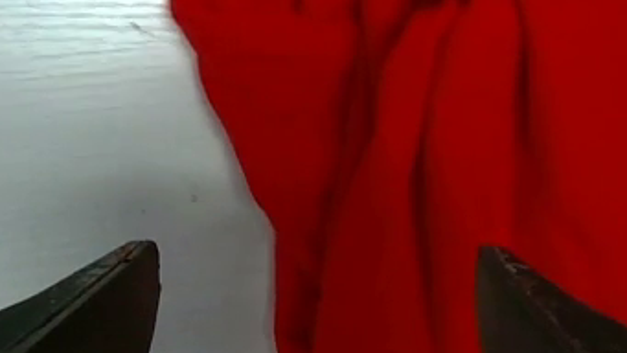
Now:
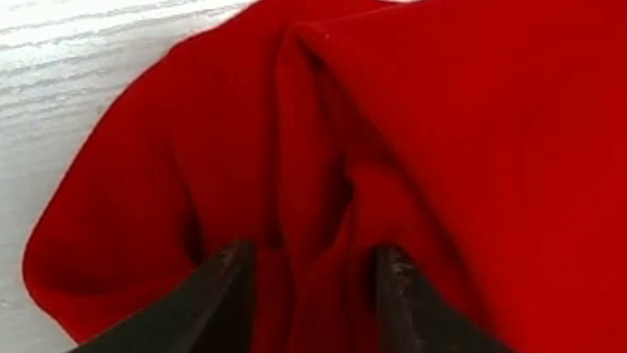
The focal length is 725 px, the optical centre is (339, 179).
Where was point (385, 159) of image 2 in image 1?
out of view
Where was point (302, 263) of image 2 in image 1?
[374, 24]
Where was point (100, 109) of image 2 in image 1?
out of view
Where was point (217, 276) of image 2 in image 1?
on the gripper
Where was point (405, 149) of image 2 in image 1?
out of view
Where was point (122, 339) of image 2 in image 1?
on the gripper
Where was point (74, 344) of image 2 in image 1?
on the gripper
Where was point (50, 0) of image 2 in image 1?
out of view
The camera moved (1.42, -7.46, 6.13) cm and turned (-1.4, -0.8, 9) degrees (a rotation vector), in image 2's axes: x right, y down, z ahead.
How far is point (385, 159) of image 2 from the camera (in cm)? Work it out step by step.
In image 1: out of view, so can't triangulate
Estimated depth ≈ 15.3 cm
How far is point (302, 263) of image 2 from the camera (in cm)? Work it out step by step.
In image 1: (374, 24)
Lens distortion: small
With the camera's turn undone = (374, 24) rotated by (1.4, 0.8, -9) degrees = (358, 1)
Disparity in y = 1 − 263 = -262 px
Pixels from centre = 1 − 179 = -178 px
Depth = (focal length × move down − pixels from centre × move ahead) / disparity = (725 × (-7.46) − (-178) × 6.13) / (-262) = (-5408.5 − (-1091.14)) / (-262) = -4317.36 / (-262) = 16.5 cm
